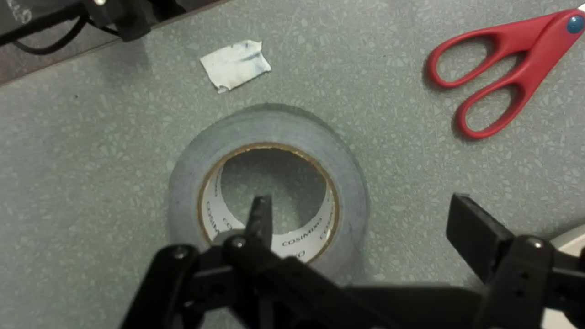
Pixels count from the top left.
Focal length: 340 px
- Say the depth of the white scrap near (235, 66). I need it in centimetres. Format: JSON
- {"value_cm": 22}
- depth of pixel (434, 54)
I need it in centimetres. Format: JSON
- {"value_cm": 22}
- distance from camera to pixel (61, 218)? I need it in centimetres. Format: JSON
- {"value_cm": 25}
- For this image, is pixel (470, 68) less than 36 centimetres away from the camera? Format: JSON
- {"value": true}
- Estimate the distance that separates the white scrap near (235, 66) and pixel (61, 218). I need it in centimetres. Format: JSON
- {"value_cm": 17}
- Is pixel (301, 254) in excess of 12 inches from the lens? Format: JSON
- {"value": false}
